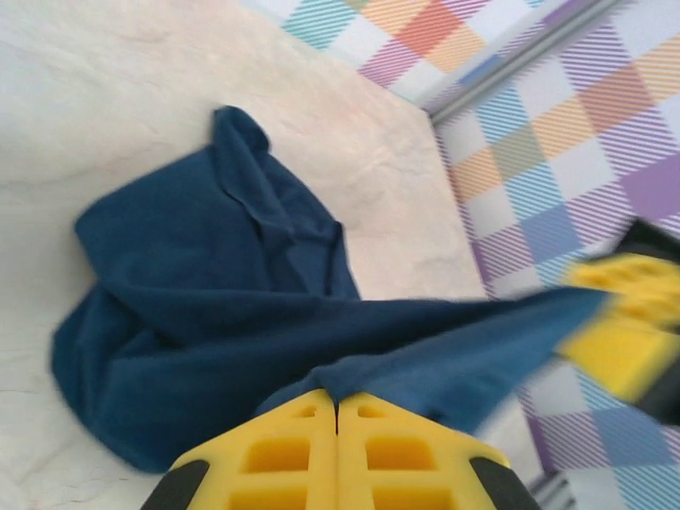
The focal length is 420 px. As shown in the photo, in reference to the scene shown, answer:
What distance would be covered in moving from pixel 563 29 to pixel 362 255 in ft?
1.90

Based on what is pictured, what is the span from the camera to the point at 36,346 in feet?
0.88

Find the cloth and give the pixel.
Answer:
[243,319]

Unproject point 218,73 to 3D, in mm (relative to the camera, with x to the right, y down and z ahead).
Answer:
(-135, -213, 484)

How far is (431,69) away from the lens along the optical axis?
0.79 meters

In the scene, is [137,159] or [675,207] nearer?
[137,159]

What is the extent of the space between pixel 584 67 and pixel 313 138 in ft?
1.75

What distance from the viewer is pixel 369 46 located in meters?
0.70

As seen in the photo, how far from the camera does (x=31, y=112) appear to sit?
0.32 meters

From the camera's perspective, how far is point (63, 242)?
303 millimetres

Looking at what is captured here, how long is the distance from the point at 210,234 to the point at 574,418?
691 mm

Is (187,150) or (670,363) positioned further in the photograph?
(187,150)

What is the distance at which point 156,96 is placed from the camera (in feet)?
1.35

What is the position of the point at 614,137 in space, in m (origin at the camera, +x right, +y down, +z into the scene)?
(0.474, -0.201, 0.698)

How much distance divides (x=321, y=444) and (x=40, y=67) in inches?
16.06

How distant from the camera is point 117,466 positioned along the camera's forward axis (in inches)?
10.77

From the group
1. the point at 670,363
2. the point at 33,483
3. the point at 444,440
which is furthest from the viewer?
the point at 33,483

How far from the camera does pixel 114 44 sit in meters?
0.40
